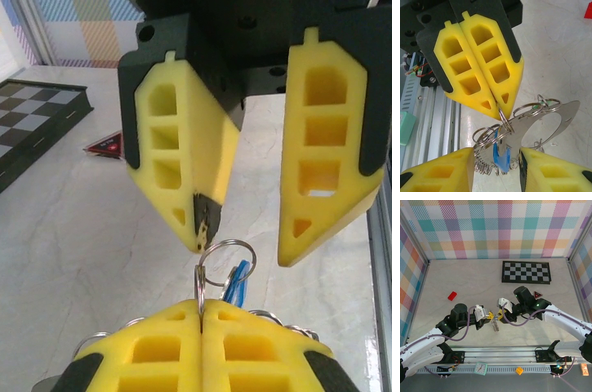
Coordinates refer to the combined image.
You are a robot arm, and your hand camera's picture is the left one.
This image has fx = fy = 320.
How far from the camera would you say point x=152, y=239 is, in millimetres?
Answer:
That's 349 mm.
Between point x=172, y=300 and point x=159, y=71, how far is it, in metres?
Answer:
0.237 m
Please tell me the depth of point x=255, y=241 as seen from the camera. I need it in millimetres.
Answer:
335 mm.
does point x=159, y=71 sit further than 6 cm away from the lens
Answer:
Yes.
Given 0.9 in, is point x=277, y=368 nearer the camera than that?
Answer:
No.
